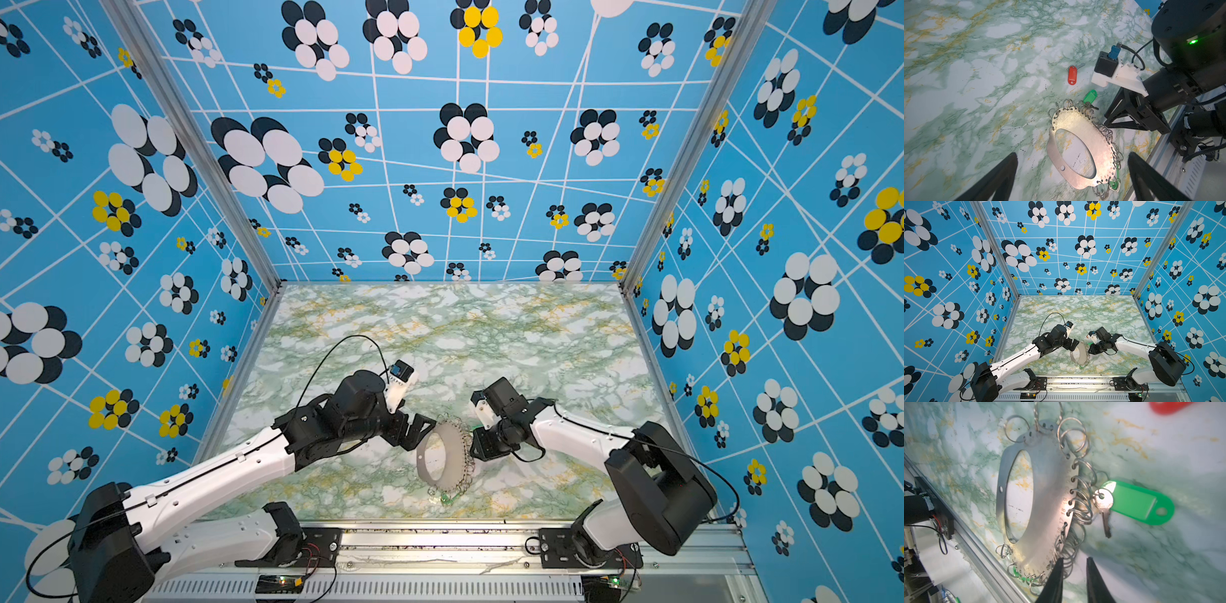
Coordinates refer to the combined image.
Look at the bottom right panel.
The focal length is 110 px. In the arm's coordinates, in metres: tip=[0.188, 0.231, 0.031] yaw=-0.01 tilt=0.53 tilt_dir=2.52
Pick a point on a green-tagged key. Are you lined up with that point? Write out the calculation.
Green-tagged key: at (1130, 503)
Spot straight below the gripper: (1081, 550)
Error right in the picture ≈ 0.041 m
Error up in the picture ≈ 0.049 m
Picture right, in the arm's axes = (cos(yaw), sin(yaw)) = (cos(-0.01), sin(-0.01)) = (1.000, -0.010)
Picture up, in the arm's axes = (-sin(yaw), cos(yaw)) = (0.010, 1.000)
Move = error right × picture right + error up × picture up = 0.041 × (1.000, -0.010) + 0.049 × (0.010, 1.000) = (0.041, 0.049) m
Target = tip + move = (0.188, 0.231) + (0.041, 0.049) = (0.229, 0.280) m
Distance to move = √(0.041² + 0.049²) = 0.064 m
Lined up (within 0.02 m)? 0.064 ≥ 0.02, so no
